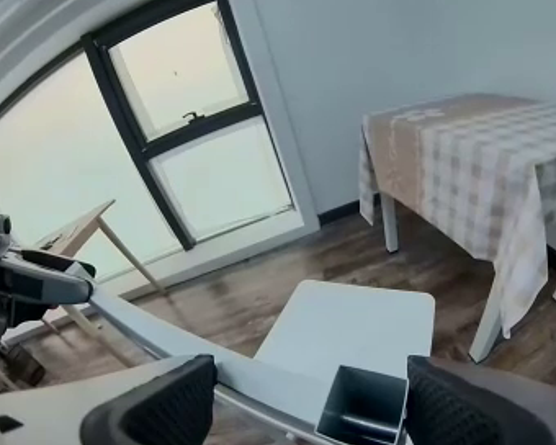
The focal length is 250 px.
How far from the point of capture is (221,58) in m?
1.48

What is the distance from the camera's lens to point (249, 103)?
1.60 m

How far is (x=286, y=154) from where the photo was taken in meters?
1.48

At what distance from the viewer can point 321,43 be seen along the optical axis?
122.8 cm

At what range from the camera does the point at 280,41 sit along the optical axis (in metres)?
1.21

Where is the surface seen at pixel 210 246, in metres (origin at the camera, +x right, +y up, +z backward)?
(-0.525, -0.180, -1.903)

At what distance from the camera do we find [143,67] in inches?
56.36

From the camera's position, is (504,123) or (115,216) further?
(115,216)

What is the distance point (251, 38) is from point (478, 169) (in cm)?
128.8

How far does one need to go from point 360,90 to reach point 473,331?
1.41 meters

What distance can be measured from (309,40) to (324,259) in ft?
4.17

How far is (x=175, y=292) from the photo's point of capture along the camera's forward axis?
67.33 inches

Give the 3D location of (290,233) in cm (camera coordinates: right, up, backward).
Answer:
(8.4, -7.4, -172.7)

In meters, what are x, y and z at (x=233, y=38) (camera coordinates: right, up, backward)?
(-0.311, 1.170, -1.401)

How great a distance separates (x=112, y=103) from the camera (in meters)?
1.43

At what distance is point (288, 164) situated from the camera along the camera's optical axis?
1.51 metres

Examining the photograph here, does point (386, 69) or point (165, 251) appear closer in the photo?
point (386, 69)

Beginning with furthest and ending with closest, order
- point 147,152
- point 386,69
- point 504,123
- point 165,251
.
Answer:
1. point 165,251
2. point 147,152
3. point 386,69
4. point 504,123

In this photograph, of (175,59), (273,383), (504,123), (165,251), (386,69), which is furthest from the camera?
(165,251)

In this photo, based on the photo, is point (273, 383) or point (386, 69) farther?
point (386, 69)

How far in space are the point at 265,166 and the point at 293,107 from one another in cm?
54.3

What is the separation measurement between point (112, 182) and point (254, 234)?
1135 millimetres

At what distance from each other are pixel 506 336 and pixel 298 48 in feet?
5.04
